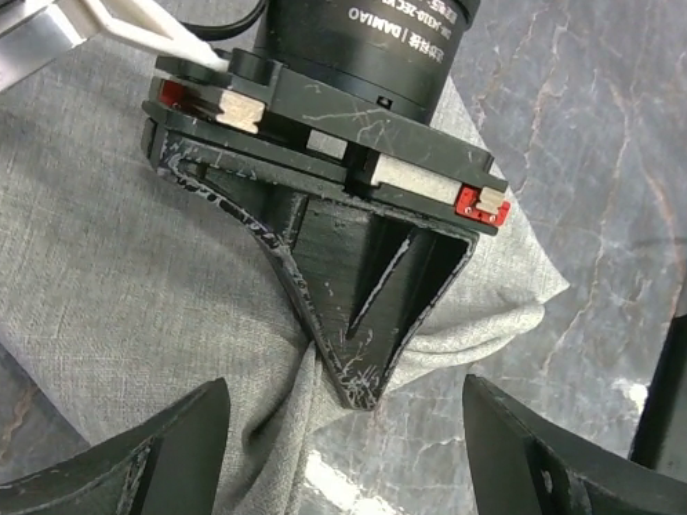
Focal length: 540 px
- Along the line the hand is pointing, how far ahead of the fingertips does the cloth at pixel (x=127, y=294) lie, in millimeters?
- About 51 millimeters.
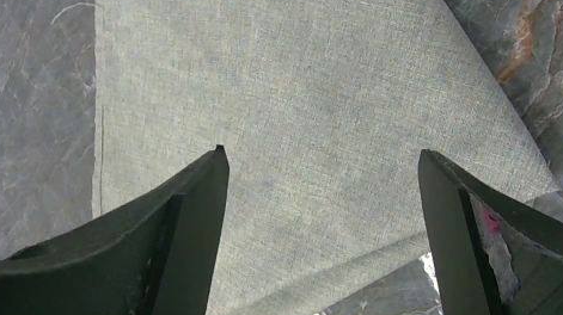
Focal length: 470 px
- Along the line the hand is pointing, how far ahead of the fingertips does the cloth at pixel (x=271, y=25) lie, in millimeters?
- About 130 millimeters.
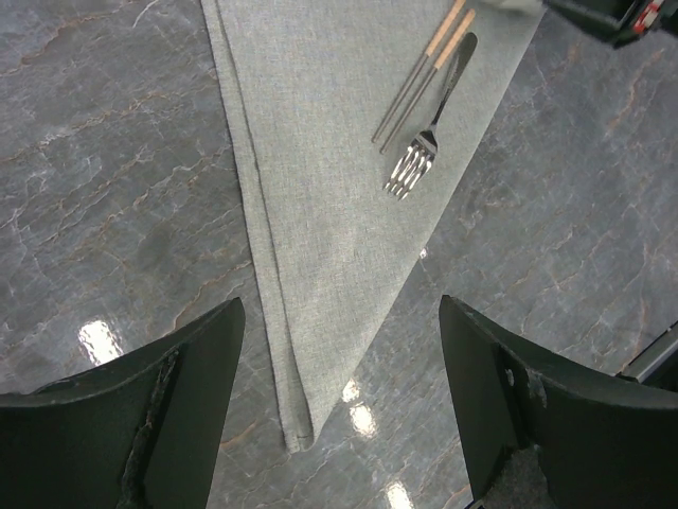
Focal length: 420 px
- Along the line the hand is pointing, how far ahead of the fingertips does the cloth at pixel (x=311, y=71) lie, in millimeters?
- About 253 millimeters.
